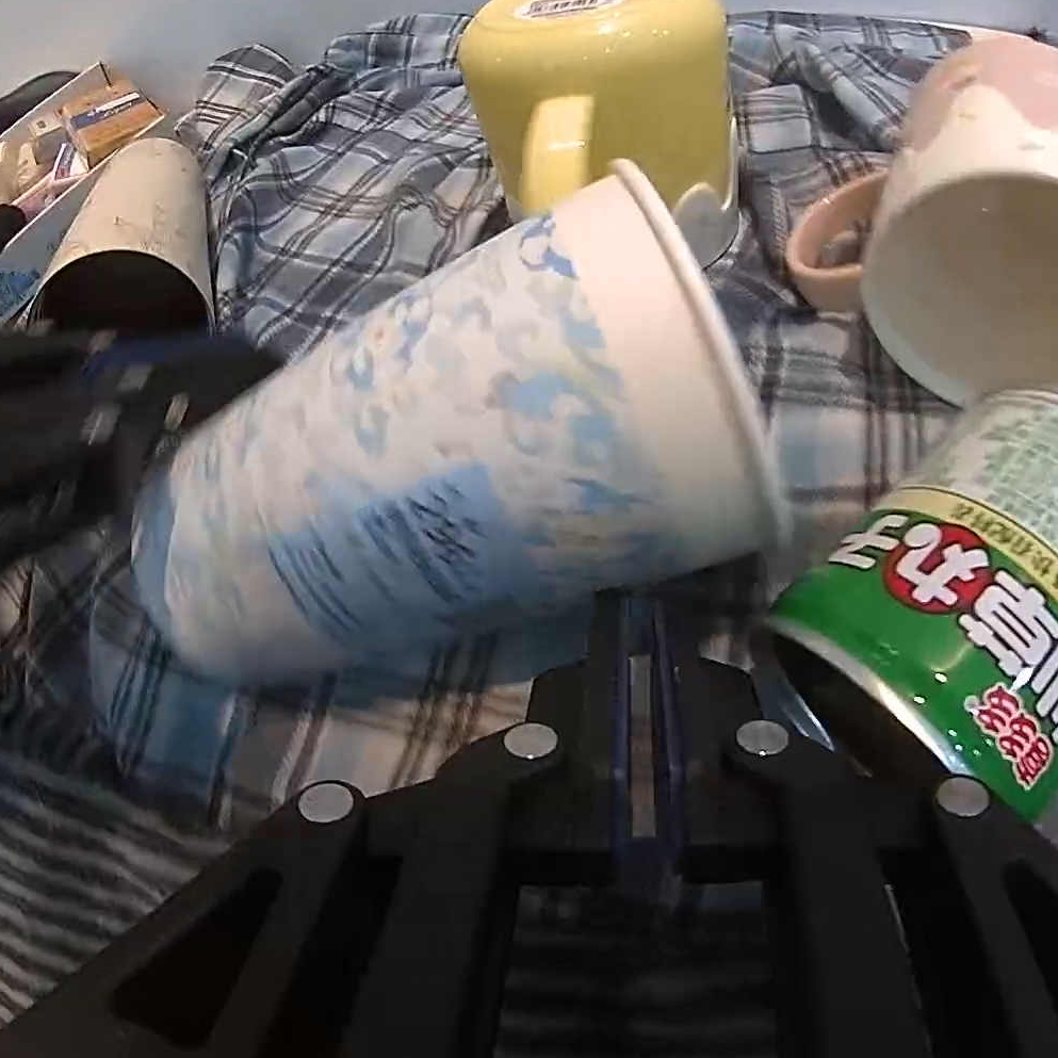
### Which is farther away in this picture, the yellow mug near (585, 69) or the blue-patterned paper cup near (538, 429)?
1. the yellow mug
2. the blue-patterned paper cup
1

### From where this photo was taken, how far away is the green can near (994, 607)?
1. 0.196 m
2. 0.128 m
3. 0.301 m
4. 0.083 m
4

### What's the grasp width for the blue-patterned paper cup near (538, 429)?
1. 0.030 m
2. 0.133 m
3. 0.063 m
3

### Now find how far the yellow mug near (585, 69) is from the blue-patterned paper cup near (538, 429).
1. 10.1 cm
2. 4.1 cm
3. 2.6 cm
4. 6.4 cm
1

